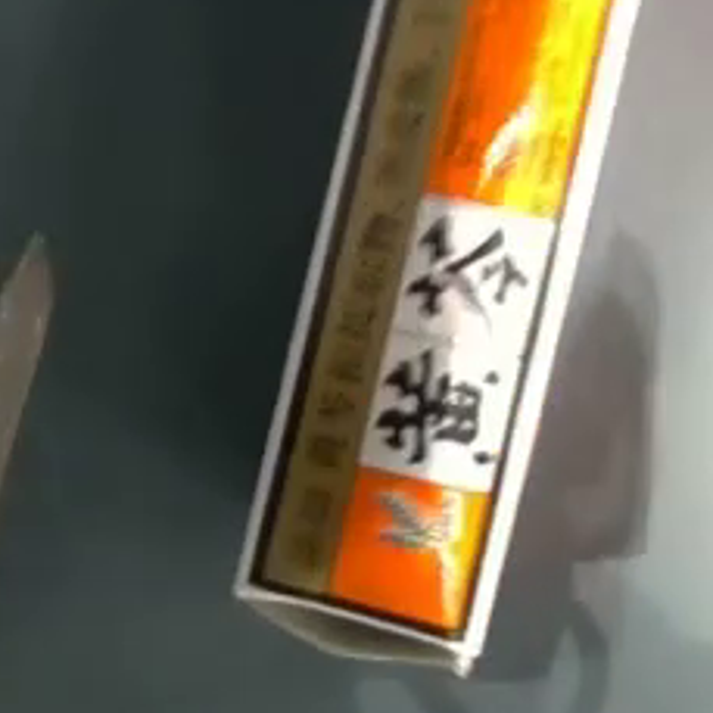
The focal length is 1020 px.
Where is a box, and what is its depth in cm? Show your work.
Pixel: (446, 288)
Endpoints: (336, 163), (587, 223)
Span in pixels = √((587 - 336)² + (223 - 163)²) = 258 px
Physical span ≈ 3.5 cm
Depth = focal length · physical span / span in pixels = 1020 · 3.5 / 258 = 13.8 cm
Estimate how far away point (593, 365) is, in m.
0.175
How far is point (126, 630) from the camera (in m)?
0.178
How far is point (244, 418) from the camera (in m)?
0.183
